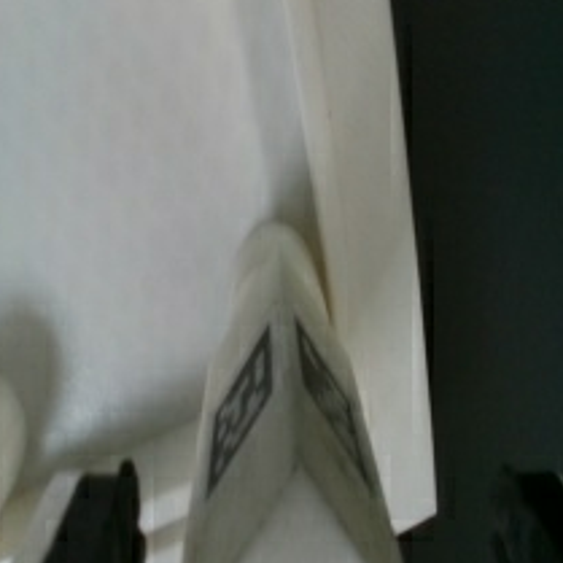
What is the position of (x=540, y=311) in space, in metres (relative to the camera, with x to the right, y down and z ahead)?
(0.104, 0.007, 0.171)

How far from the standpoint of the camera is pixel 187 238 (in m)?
0.155

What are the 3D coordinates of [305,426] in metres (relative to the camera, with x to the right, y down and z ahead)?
(0.004, 0.015, 0.075)

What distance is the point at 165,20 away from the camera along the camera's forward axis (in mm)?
141

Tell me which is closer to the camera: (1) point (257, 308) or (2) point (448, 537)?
(1) point (257, 308)

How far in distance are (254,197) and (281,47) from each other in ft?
0.101

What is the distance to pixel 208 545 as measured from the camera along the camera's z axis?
0.077 m

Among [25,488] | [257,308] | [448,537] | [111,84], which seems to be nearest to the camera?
[257,308]

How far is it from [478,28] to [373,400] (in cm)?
8.2

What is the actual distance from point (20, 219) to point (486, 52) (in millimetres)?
167

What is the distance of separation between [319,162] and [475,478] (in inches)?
4.51

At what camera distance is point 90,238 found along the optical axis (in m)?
0.153

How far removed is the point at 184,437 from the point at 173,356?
0.018 m

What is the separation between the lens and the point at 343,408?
0.328 ft

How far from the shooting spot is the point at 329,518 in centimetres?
6.7

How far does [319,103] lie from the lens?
0.402 ft

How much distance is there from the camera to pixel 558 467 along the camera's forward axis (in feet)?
0.607

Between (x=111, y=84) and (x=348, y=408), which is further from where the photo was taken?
(x=111, y=84)

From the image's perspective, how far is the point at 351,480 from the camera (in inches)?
3.22

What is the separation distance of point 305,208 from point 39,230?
94 millimetres

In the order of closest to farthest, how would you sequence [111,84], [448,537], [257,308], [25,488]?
[257,308] < [111,84] < [25,488] < [448,537]

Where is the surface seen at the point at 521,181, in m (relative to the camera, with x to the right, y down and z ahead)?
(0.091, -0.021, 0.160)

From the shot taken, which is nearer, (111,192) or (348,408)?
(348,408)
